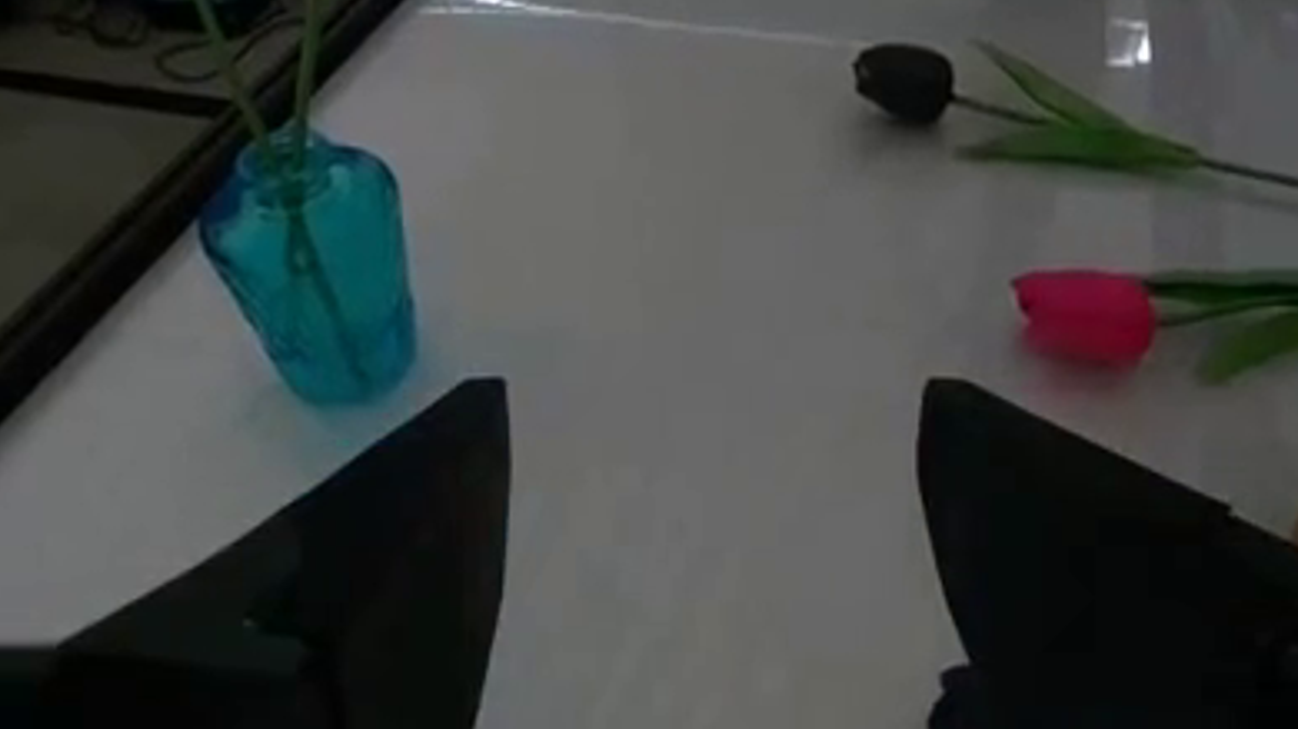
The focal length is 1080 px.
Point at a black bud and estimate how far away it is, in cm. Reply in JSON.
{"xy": [900, 71], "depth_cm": 49.7}
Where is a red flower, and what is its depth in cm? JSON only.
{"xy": [1086, 307], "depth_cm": 37.9}
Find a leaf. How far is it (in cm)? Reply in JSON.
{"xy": [1256, 344], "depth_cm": 39.0}
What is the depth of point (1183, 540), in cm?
7.1
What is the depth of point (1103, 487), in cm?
8.0
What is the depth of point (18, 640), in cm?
34.6
